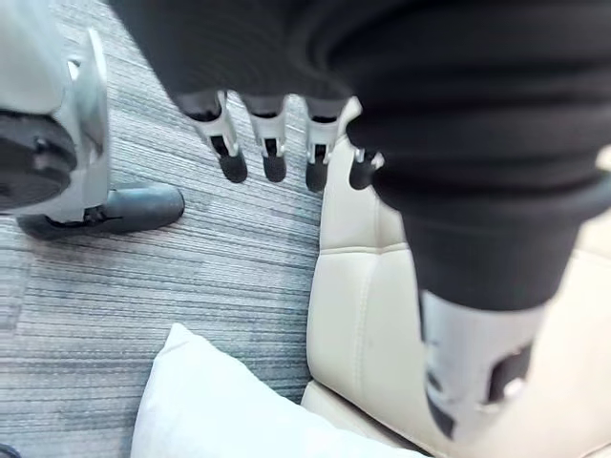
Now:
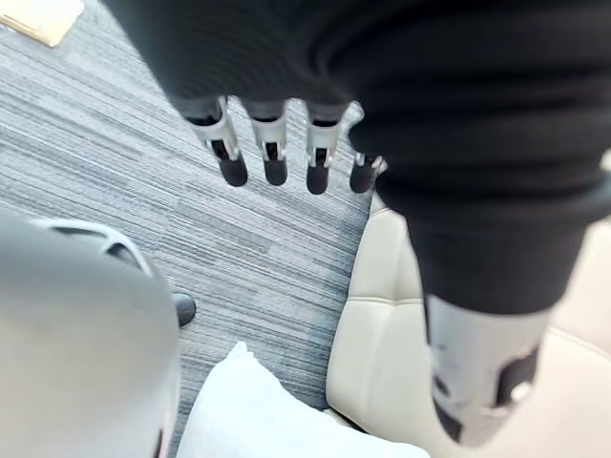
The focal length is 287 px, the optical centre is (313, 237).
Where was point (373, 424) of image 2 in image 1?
[371, 405]
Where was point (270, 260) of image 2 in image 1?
[214, 218]
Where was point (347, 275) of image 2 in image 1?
[316, 223]
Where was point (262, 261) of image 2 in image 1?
[202, 223]
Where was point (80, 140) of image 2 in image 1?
out of view
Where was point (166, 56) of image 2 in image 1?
on the gripper
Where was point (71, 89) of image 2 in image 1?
out of view
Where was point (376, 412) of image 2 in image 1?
[374, 391]
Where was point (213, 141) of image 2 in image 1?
on the gripper
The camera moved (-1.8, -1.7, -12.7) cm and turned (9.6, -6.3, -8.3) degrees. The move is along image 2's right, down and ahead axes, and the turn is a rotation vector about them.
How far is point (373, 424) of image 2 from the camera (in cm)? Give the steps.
Same point in image 1: (371, 405)
Lens distortion: small
Corrected for the turn = (371, 405) rotated by (-9.6, 6.3, 8.3) degrees = (382, 494)
Parallax in y = 494 - 424 = 70 px
Pixels from centre = 494 - 237 = 257 px
Depth = (focal length · move down - pixels from centre · move ahead) / parallax = (287 · (-1.7) - 257 · (-12.7)) / 70 = (-487.9 - (-3263.9)) / 70 = 2776 / 70 = 39.7 cm
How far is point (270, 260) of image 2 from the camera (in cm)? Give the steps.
Same point in image 1: (214, 218)
Lens distortion: small
Corrected for the turn = (214, 218) rotated by (-9.6, 6.3, 8.3) degrees = (248, 254)
Parallax in x = 248 - 270 = -22 px
Pixels from centre = 248 - 313 = -65 px
Depth = (focal length · move right - pixels from centre · move ahead) / parallax = (287 · (-1.8) - (-65) · (-12.7)) / (-22) = (-516.6 - 825.5) / (-22) = -1342.1 / (-22) = 61.0 cm
